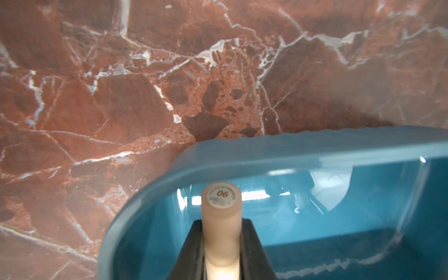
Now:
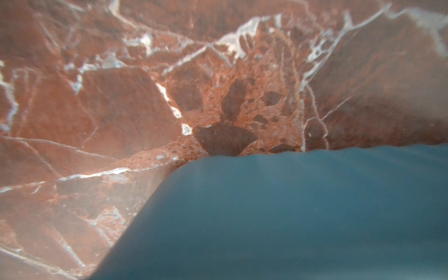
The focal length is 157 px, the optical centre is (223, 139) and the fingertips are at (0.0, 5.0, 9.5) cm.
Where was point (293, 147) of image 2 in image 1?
[255, 129]
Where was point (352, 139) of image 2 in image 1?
[295, 121]
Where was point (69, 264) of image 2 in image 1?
[78, 242]
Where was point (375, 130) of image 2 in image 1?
[310, 114]
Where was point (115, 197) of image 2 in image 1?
[120, 177]
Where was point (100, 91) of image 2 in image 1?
[111, 92]
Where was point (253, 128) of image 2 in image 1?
[226, 116]
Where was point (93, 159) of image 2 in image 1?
[103, 145]
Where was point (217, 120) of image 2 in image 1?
[199, 111]
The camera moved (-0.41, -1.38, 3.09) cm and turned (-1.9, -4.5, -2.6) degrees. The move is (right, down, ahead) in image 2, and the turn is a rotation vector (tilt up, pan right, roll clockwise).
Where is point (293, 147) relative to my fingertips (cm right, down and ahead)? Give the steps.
In image 1: (255, 129)
Lens distortion: small
Without the rotation = (255, 129) rotated by (1.9, 4.5, 2.6) degrees = (269, 125)
Parallax in x = 269 - 293 = -24 px
Pixels from centre = 269 - 223 = 46 px
Depth = (focal length · move right - pixels from centre · move ahead) / parallax = (157 · (-0.41) - 46 · 3.09) / (-24) = (-64.37 - 142.14) / (-24) = -206.51 / (-24) = 8.6 cm
Right of the camera = (x - centre x) · depth / focal length = (293 - 223) · 8.6 / 157 = 3.8 cm
Down from the camera = (y - centre y) · depth / focal length = (147 - 139) · 8.6 / 157 = 0.4 cm
From the fingertips = (right, down, depth) - fingertips = (3.8, 0.4, 8.6) - (0.0, 5.0, 9.5) = (3.8, -4.6, -0.9) cm
Between the fingers? no
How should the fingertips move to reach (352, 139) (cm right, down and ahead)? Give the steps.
In image 1: (295, 121)
Lens distortion: small
Without the rotation = (295, 121) rotated by (1.9, 4.5, 2.6) degrees = (312, 119)
Parallax in x = 312 - 352 = -40 px
Pixels from centre = 312 - 223 = 89 px
Depth = (focal length · move right - pixels from centre · move ahead) / parallax = (157 · (-0.41) - 89 · 3.09) / (-40) = (-64.37 - 275.01) / (-40) = -339.38 / (-40) = 8.5 cm
Right of the camera = (x - centre x) · depth / focal length = (352 - 223) · 8.5 / 157 = 7.0 cm
Down from the camera = (y - centre y) · depth / focal length = (139 - 139) · 8.5 / 157 = 0.0 cm
From the fingertips = (right, down, depth) - fingertips = (7.0, 0.0, 8.5) - (0.0, 5.0, 9.5) = (7.0, -5.0, -1.0) cm
Between the fingers? no
